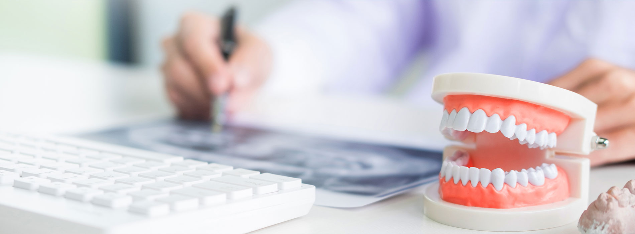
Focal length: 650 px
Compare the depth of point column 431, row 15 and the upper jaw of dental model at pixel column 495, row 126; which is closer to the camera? the upper jaw of dental model at pixel column 495, row 126
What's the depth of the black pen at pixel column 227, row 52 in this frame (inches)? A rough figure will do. 26in
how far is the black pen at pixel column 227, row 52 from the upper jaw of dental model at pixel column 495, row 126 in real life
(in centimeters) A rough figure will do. 41cm
